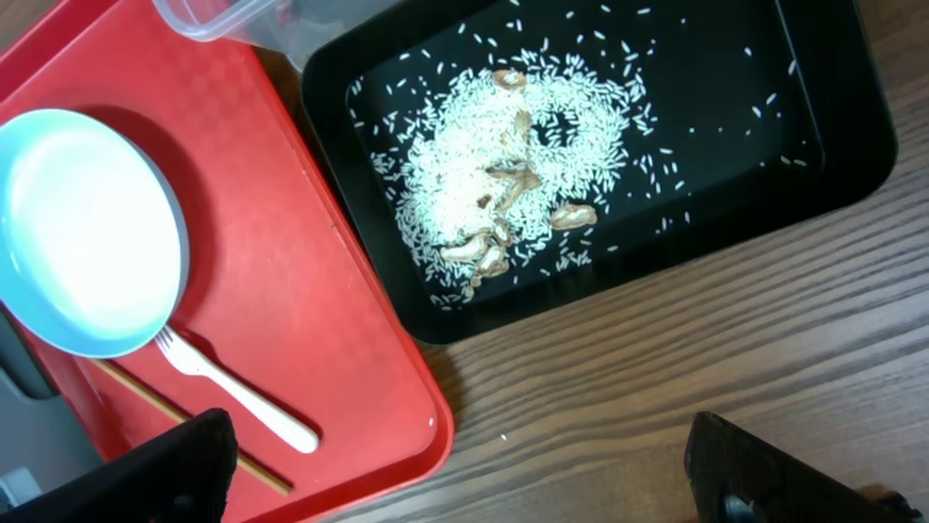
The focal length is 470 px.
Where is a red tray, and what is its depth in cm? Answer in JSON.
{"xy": [285, 307], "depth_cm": 34.5}
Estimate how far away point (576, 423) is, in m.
0.32
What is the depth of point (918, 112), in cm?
25.0
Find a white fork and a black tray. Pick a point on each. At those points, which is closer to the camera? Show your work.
White fork: at (182, 355), depth ~ 36.3 cm
Black tray: at (746, 198), depth ~ 27.3 cm
Compare the depths: 27.3 < 36.3
Closer: black tray
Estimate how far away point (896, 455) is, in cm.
28.6
